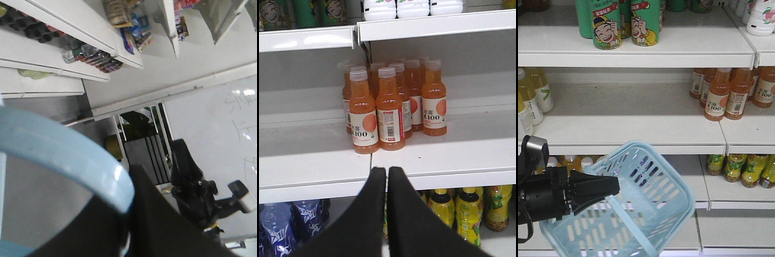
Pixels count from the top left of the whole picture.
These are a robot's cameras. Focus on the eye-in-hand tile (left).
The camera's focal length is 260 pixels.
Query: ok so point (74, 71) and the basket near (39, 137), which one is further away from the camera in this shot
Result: point (74, 71)
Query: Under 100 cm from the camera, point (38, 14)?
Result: yes
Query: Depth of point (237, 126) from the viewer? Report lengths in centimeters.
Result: 194 cm
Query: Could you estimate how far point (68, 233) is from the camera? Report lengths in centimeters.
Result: 7 cm
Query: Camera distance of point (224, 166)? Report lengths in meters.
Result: 2.00 m
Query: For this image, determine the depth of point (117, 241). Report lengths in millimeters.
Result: 78 mm
